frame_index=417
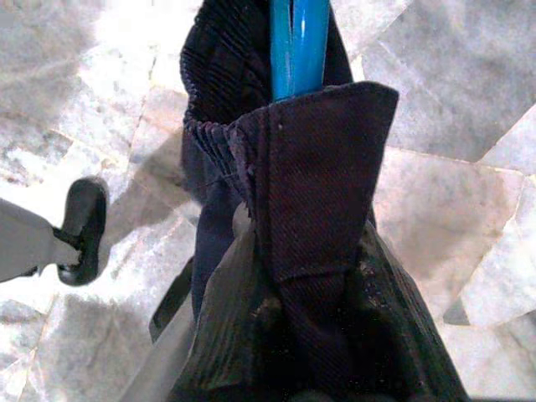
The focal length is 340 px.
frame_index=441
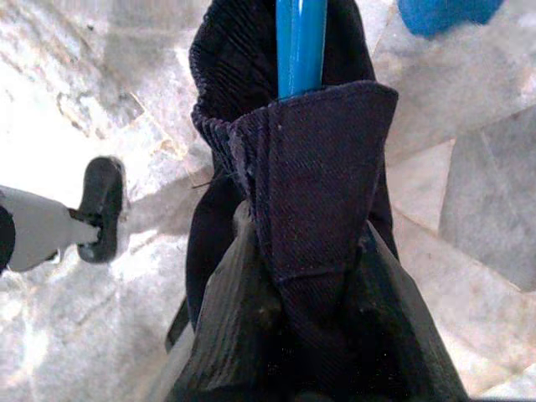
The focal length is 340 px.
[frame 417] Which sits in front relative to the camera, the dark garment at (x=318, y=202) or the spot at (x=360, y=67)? the dark garment at (x=318, y=202)
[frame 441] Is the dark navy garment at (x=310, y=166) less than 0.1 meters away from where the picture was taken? yep
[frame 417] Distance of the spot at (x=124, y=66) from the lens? I'd estimate 0.643 meters.
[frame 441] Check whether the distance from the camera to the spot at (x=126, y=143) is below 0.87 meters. yep
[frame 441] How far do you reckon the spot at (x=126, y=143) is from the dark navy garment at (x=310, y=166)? roughly 0.642 meters
